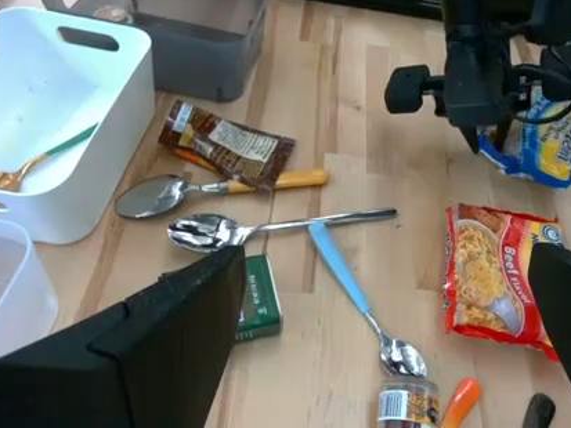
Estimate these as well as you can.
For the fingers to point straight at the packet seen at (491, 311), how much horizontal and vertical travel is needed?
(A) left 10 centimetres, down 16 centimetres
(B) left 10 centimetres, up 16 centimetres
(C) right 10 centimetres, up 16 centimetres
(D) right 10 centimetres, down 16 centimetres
D

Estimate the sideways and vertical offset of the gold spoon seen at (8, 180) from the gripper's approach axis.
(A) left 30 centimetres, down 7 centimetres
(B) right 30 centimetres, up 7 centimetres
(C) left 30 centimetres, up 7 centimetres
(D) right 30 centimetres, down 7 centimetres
A

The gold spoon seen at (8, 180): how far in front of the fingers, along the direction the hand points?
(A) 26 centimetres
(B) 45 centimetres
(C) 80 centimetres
A

